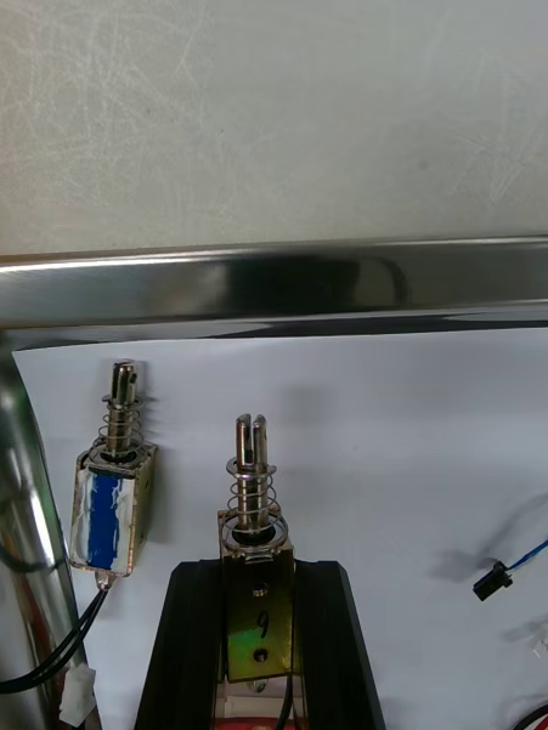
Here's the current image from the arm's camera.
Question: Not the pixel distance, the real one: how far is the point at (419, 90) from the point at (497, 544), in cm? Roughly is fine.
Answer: 12 cm

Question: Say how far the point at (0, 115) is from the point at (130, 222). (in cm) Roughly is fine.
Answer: 3 cm

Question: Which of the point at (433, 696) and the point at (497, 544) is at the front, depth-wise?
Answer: the point at (497, 544)

